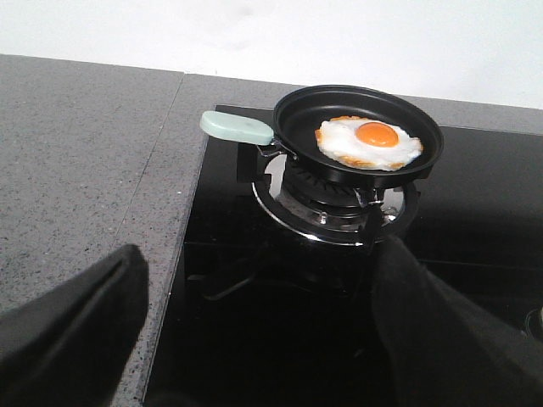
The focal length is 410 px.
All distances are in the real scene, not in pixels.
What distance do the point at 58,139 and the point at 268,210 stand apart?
26.9 cm

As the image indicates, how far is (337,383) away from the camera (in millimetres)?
291

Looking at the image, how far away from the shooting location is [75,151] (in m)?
0.475

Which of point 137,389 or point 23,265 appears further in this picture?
point 23,265

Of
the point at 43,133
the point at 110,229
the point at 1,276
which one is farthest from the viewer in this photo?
the point at 43,133

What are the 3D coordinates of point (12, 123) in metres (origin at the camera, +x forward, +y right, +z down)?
(0.506, -0.314, -0.074)

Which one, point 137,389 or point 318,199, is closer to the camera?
point 137,389

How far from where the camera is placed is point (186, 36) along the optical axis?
24.83 inches

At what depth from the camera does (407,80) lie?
0.677 m

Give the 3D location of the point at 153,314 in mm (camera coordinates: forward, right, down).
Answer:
(322, -91, 100)

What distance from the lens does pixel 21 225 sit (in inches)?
14.95

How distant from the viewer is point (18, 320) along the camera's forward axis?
0.233 feet

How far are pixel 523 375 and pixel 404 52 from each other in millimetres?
651

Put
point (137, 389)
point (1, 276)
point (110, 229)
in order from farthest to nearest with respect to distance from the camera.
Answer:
1. point (110, 229)
2. point (1, 276)
3. point (137, 389)

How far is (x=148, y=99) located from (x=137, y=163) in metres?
0.152

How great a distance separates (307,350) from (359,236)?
127 millimetres

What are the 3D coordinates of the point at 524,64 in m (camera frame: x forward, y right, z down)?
(0.661, 0.398, -0.190)

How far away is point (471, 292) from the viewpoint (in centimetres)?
36.6

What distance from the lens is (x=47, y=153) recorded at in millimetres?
467

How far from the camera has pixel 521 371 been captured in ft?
0.211

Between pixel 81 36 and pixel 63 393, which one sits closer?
pixel 63 393

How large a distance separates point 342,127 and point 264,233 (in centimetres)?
13.4

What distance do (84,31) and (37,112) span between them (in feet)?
0.548
